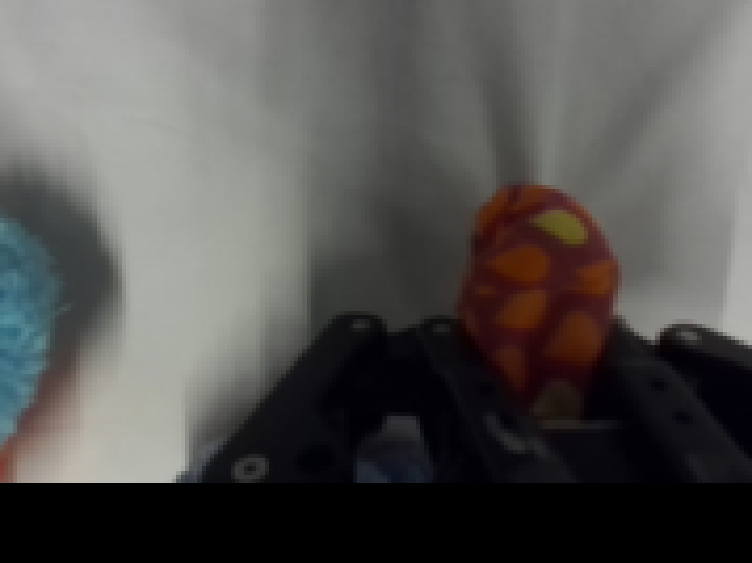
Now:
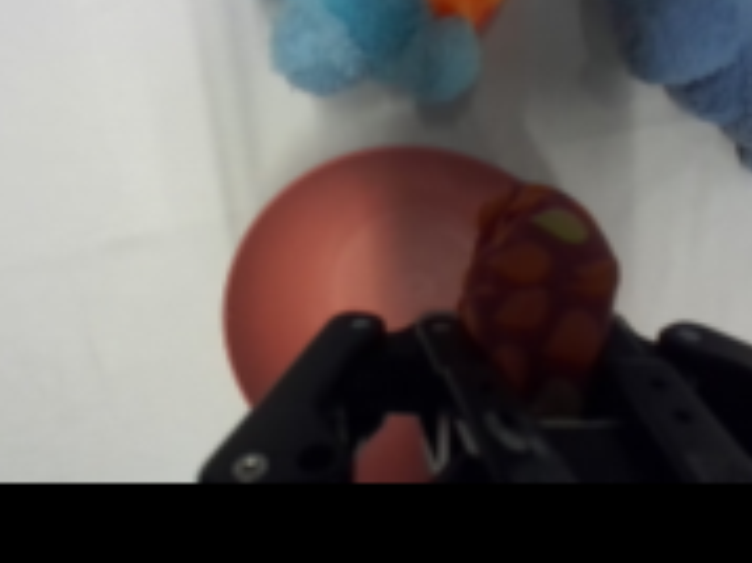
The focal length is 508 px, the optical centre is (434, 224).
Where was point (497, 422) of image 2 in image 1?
on the gripper
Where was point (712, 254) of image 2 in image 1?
out of view
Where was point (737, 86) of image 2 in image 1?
out of view
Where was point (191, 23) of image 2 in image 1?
out of view
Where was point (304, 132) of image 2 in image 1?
out of view
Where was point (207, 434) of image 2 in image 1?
out of view
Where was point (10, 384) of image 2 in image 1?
out of view
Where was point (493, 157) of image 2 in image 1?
out of view
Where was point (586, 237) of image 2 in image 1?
on the gripper
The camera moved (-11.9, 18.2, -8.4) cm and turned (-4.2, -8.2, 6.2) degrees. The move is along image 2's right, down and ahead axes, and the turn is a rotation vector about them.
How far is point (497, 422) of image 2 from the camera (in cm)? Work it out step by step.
Match in image 1: it moves with the camera, so can't triangulate
Depth ≈ 8.2 cm
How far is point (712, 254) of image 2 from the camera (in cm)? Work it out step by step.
Match in image 1: out of view, so can't triangulate
Depth ≈ 28.7 cm
